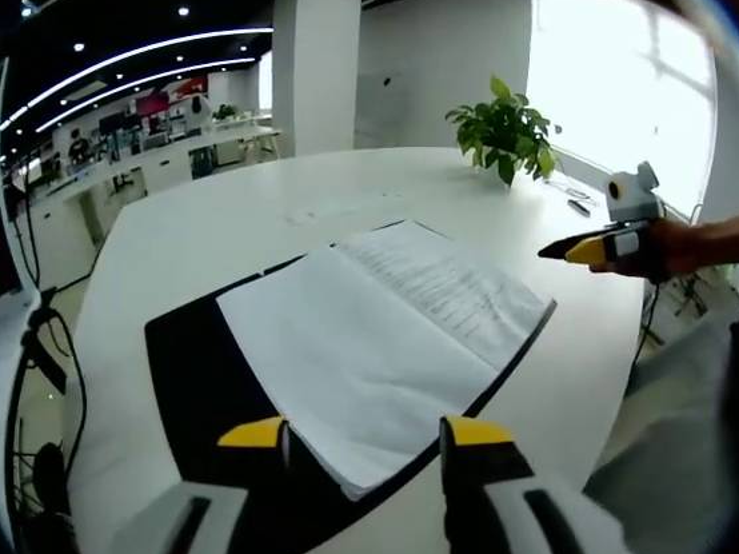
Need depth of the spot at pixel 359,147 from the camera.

357.4 cm

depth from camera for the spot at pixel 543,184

103.8 cm

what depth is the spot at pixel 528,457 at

18.0 cm

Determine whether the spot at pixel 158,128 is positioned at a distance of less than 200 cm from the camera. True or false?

false

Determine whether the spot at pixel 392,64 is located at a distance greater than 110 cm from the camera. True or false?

true

